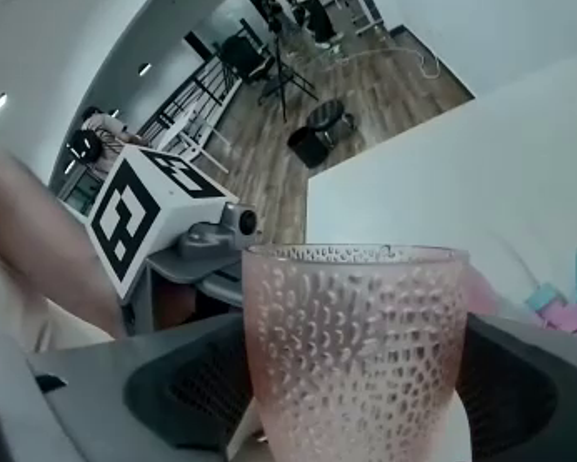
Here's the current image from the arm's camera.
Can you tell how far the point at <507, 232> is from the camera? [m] about 0.219 meters
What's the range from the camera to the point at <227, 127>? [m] about 4.082 meters
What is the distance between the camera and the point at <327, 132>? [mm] about 1950 millimeters
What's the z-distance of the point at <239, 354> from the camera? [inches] about 3.2 inches
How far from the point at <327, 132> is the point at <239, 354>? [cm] about 207.4 centimeters
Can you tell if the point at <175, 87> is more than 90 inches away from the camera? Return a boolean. true
